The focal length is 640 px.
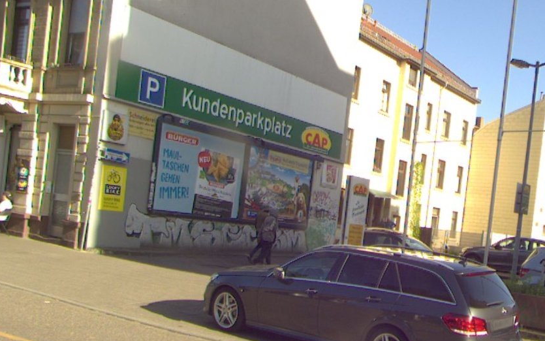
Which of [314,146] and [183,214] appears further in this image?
[314,146]

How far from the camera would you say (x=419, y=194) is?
137ft

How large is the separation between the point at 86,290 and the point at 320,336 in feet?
18.4

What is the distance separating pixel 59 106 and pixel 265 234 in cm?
691

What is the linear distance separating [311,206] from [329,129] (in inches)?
124

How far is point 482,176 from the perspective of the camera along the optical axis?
48.3 m

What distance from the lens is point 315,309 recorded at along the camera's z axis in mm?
8418

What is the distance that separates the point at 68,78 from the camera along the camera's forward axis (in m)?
20.2

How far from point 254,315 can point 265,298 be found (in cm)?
33

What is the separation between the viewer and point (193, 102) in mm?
21403

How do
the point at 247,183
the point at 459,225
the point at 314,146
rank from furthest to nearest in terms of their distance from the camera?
the point at 459,225 > the point at 314,146 > the point at 247,183

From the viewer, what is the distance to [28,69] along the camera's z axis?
20.9m

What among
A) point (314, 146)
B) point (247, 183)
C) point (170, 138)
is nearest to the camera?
point (170, 138)

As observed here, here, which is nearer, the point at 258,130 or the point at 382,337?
the point at 382,337

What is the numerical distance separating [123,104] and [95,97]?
2.43ft

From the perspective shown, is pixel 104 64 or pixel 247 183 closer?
pixel 104 64

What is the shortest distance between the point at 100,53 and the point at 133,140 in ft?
7.81

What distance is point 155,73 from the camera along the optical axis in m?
20.3

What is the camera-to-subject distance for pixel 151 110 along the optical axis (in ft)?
66.2

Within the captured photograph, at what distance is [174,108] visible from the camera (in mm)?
20892

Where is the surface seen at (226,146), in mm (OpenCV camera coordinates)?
(-1444, -752, 22553)

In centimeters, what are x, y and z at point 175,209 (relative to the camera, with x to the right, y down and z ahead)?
(-294, 120, 2100)

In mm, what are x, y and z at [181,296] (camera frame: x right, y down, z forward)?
(-1679, 2307, 12509)
